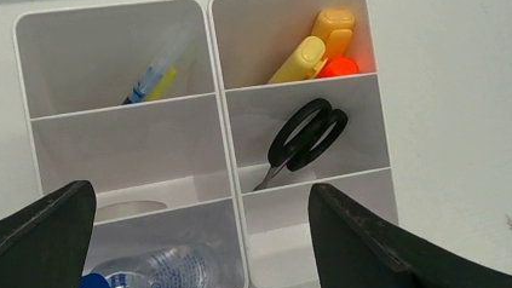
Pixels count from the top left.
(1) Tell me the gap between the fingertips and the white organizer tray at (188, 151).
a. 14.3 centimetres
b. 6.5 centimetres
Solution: a
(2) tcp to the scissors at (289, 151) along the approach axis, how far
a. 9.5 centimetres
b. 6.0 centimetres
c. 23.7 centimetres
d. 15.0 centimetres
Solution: a
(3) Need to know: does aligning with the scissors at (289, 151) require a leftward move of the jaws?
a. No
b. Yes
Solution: a
